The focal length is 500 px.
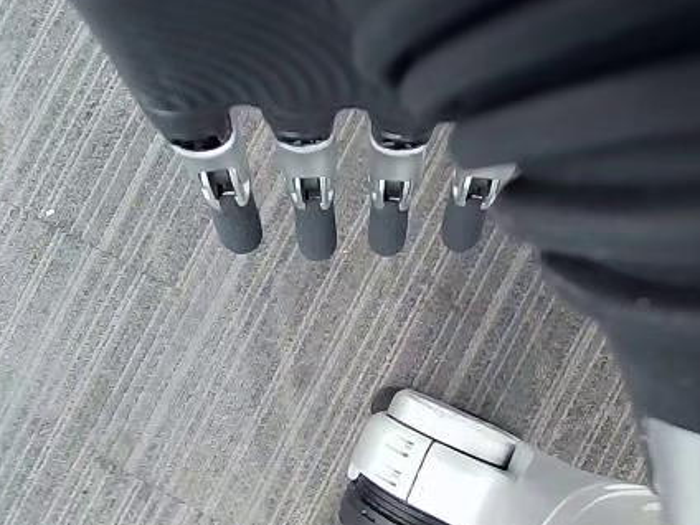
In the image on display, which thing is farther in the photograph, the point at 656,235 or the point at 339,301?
the point at 339,301

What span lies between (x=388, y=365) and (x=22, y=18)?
595 mm

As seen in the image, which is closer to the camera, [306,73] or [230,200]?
[306,73]

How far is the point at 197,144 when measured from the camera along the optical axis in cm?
11.9

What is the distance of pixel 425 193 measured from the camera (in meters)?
0.587

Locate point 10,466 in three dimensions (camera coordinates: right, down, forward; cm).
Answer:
(-38.6, 23.5, 59.7)

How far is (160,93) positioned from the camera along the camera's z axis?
9.3 centimetres

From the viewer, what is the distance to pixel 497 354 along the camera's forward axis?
0.563 metres

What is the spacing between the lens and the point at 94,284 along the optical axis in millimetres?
616

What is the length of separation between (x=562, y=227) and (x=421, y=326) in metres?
0.500

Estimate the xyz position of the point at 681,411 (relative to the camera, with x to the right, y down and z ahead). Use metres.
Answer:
(0.060, 0.027, 0.084)

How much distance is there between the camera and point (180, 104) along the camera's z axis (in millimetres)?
96

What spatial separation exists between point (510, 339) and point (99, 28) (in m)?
0.547

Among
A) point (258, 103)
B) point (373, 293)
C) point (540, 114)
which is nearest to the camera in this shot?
point (540, 114)

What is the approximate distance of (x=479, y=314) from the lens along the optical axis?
569mm

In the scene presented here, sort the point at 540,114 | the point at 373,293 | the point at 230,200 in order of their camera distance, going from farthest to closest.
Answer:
the point at 373,293 → the point at 230,200 → the point at 540,114

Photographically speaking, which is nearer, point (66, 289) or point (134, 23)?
point (134, 23)

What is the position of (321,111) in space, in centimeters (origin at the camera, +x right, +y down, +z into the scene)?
(-0.5, -2.8, 9.5)

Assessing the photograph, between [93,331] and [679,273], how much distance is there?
0.644 m

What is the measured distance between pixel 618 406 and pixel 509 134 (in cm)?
58.6

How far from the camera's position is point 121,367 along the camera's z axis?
603 mm

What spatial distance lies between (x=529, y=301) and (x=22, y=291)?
1.941 ft

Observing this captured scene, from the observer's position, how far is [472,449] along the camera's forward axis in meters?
0.329
